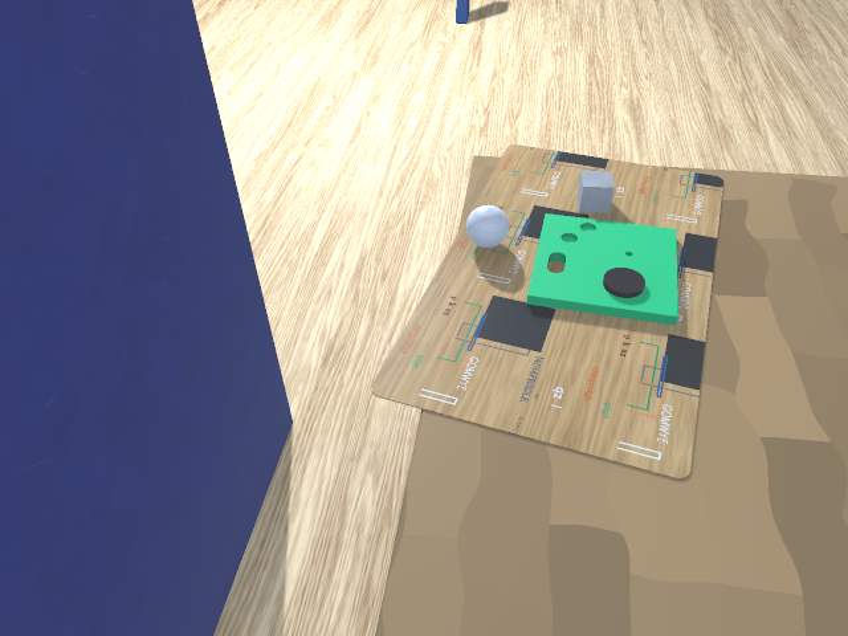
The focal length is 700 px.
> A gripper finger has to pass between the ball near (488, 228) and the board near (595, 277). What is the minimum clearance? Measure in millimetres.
Approximately 35 mm
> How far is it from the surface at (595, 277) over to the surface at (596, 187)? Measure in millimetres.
Approximately 136 mm
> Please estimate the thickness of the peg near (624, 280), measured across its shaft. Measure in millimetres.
Approximately 41 mm
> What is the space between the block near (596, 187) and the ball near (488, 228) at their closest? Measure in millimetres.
Approximately 102 mm
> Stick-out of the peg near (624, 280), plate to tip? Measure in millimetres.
Approximately 6 mm
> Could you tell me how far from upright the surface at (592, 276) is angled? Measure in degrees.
Approximately 90 deg
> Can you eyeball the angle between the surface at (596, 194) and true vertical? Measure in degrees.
Approximately 2 deg
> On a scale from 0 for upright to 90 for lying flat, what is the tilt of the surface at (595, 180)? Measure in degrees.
Approximately 88 deg
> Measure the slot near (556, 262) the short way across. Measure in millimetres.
Approximately 18 mm
